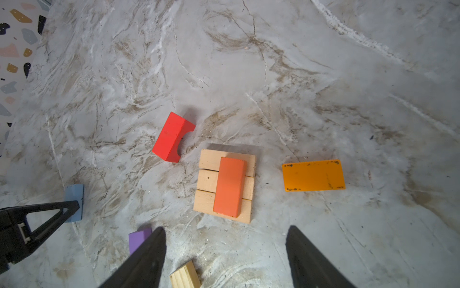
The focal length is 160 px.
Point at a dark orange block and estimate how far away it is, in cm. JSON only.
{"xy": [232, 168], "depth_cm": 18.8}
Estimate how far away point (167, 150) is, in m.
0.221
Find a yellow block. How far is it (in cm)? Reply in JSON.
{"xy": [318, 175], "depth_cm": 17.0}
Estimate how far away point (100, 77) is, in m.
0.346
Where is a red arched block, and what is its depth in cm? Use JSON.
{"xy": [176, 127], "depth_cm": 22.2}
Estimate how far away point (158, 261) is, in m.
0.084
